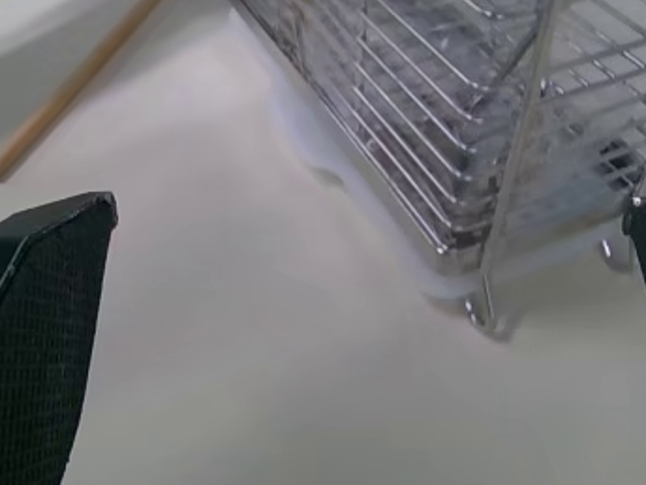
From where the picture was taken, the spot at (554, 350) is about 0.240 m away.
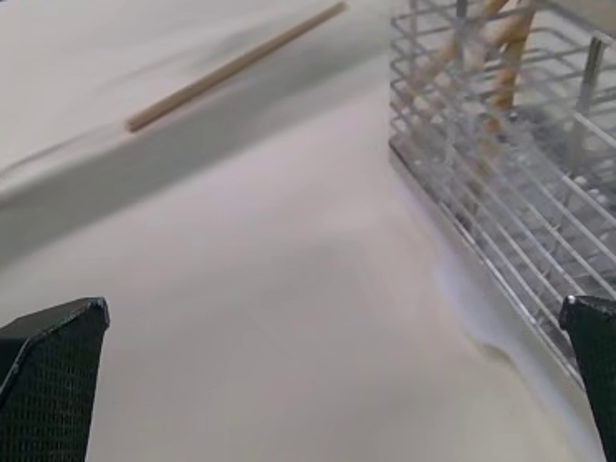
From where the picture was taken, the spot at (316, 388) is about 0.260 m away.
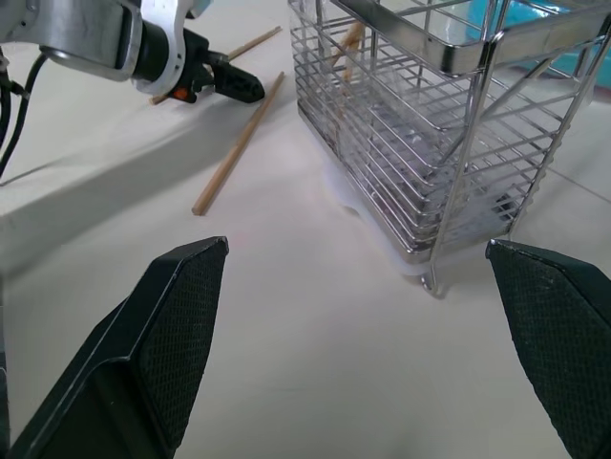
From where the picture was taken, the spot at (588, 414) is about 0.064 m away.
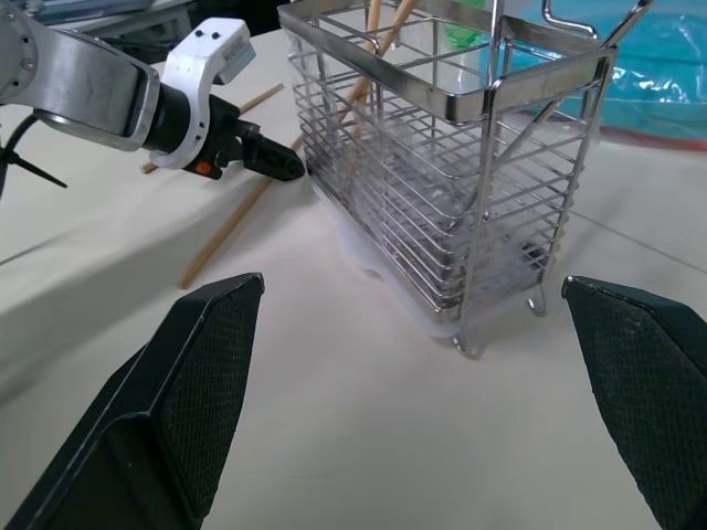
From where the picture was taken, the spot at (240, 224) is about 0.360 m away.
